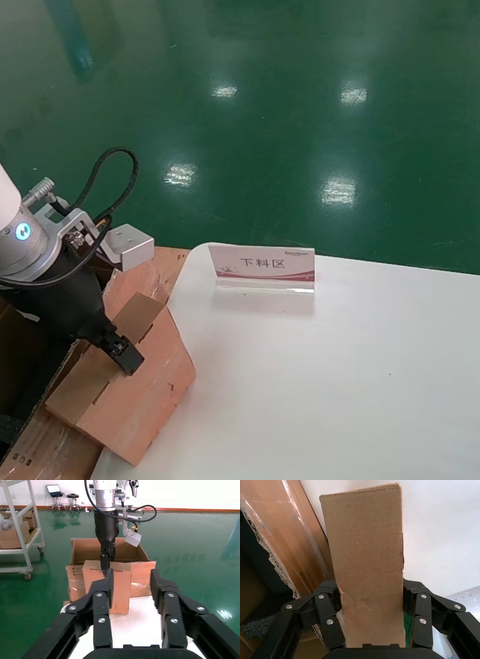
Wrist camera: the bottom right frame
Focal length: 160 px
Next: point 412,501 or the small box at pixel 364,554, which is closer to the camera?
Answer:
small box at pixel 364,554
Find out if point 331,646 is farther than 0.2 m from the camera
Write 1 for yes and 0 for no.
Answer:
0
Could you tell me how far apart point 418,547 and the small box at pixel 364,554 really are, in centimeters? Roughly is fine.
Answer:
26
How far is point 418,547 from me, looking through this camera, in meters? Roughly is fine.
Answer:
0.34
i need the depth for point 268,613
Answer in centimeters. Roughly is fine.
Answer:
42
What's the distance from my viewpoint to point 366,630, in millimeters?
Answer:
142
